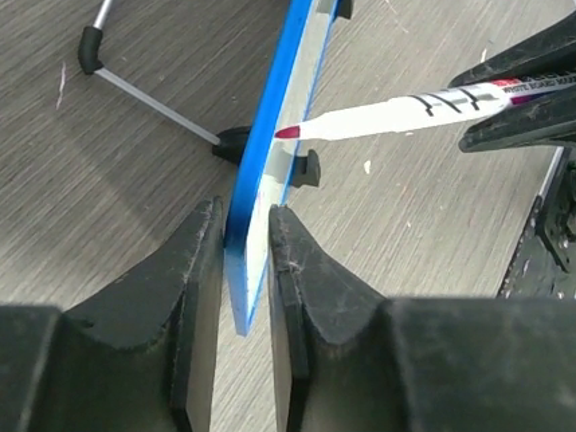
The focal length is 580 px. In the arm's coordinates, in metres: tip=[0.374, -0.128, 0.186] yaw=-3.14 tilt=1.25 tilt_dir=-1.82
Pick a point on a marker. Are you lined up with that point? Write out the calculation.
Marker: at (475, 101)
Going straight down, the gripper lands at: (36, 262)
Gap right in the image ≈ 0.061 m
Gap up in the image ≈ 0.035 m
Image right, in the arm's axes = (cos(yaw), sin(yaw)) = (cos(-3.14), sin(-3.14)) = (-1.000, -0.002)
Image up, in the arm's axes = (-sin(yaw), cos(yaw)) = (0.002, -1.000)
Move = gap right * image right + gap up * image up = 0.061 * (-1.000, -0.002) + 0.035 * (0.002, -1.000) = (-0.061, -0.035) m
Target = tip + move = (0.374, -0.128) + (-0.061, -0.035) = (0.313, -0.163) m
Length of the move = sqrt((-0.061)^2 + (-0.035)^2) = 0.070 m
Lined up (within 0.02 m)? 0.070 >= 0.02, so no
